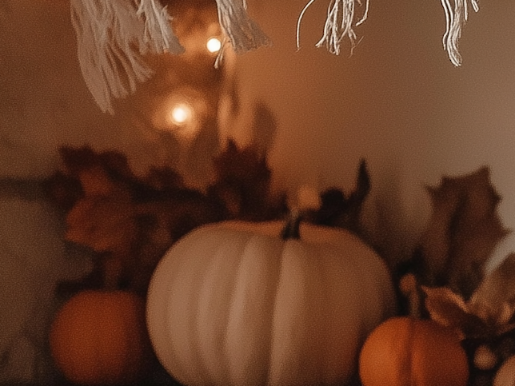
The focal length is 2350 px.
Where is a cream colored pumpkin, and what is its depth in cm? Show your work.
Location: (265, 308)
Opposite edges: (145, 317), (392, 298)
Span in pixels = √((392 - 145)² + (317 - 298)²) = 248 px
Actual span ≈ 12.7 cm
Distance = focal length · actual span / span in pixels = 2350 · 12.7 / 248 = 120.3 cm
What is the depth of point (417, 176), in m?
1.30
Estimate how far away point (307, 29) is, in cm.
135.9
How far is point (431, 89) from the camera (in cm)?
129.0
